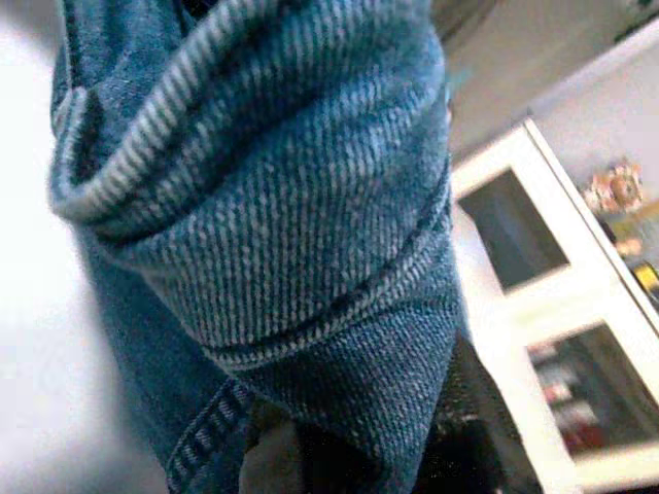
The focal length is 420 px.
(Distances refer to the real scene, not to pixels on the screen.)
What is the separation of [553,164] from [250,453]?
3.202 feet

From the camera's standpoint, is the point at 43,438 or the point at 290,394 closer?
the point at 290,394

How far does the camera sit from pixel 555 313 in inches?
33.32

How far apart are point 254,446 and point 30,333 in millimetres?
120

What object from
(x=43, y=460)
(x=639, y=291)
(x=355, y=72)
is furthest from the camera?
(x=639, y=291)

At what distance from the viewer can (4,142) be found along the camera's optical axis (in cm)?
16.5

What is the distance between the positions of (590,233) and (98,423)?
2.999 feet

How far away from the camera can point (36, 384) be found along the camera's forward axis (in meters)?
0.136

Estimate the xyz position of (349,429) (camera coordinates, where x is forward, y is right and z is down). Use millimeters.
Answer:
(55, 3, 25)

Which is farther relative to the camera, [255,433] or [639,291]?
[639,291]

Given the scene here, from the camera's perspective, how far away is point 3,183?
0.512ft

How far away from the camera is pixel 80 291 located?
6.24 inches

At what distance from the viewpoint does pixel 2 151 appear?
0.162 m

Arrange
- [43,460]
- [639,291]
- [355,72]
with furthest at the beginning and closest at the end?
[639,291], [43,460], [355,72]

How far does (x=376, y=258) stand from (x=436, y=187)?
15 millimetres

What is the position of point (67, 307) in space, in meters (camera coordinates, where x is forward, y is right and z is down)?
(0.153, -0.096, 0.024)

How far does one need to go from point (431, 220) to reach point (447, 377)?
0.023 m

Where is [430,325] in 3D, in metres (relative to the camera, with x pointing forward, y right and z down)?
(0.057, 0.014, 0.011)

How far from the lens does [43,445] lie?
0.131 m

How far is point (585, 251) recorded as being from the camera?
32.48 inches

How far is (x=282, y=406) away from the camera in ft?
0.194

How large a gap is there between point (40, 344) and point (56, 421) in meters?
0.026

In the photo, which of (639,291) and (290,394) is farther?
(639,291)
